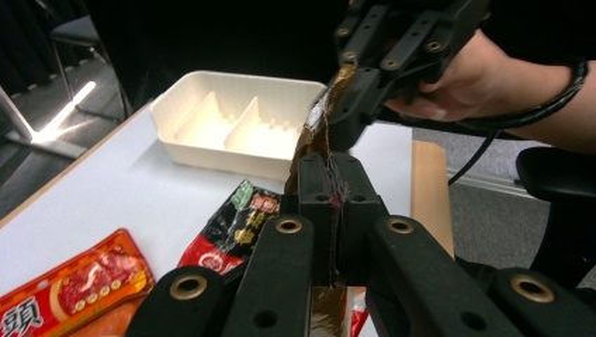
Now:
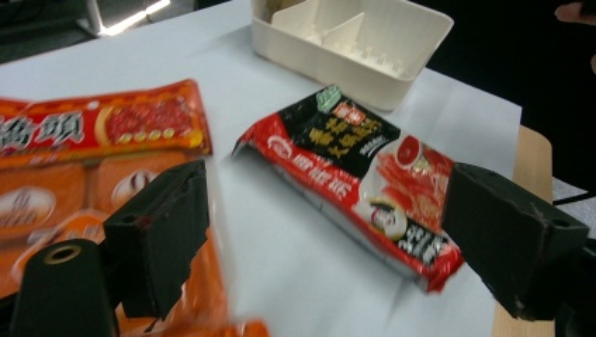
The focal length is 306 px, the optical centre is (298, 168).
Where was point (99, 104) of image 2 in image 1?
[47, 282]
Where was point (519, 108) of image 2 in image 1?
[409, 130]
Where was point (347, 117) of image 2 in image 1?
[262, 207]
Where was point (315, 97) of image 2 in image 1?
[231, 201]
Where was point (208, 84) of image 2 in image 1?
[140, 216]
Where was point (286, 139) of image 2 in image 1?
[215, 252]
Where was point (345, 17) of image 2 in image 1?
[242, 102]
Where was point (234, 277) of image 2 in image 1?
out of view
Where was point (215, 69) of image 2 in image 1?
[144, 194]
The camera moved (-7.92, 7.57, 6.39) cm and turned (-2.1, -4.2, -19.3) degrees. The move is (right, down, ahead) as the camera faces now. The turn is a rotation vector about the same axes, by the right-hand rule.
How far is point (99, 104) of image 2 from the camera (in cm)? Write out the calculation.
Same point in image 1: (47, 282)
Lens distortion: small
Without the rotation = (47, 282) rotated by (2.1, 4.2, 19.3) degrees = (64, 184)
Shift in y = 184 − 104 = 80 px
Pixels from centre = 184 − 168 = 16 px
Depth = (focal length × move down − pixels from centre × move ahead) / shift = (306 × 7.57 − 16 × 6.39) / 80 = (2316.42 − 102.24) / 80 = 2214.18 / 80 = 27.7 cm
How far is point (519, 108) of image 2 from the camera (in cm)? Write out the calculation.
Same point in image 1: (409, 130)
Lens distortion: small
Without the rotation = (409, 130) rotated by (2.1, 4.2, 19.3) degrees = (444, 161)
Shift in x = 444 − 519 = -75 px
Pixels from centre = 444 − 298 = 146 px
Depth = (focal length × move right − pixels from centre × move ahead) / shift = (306 × (-7.92) − 146 × 6.39) / (-75) = (-2423.52 − 932.94) / (-75) = -3356.46 / (-75) = 44.8 cm
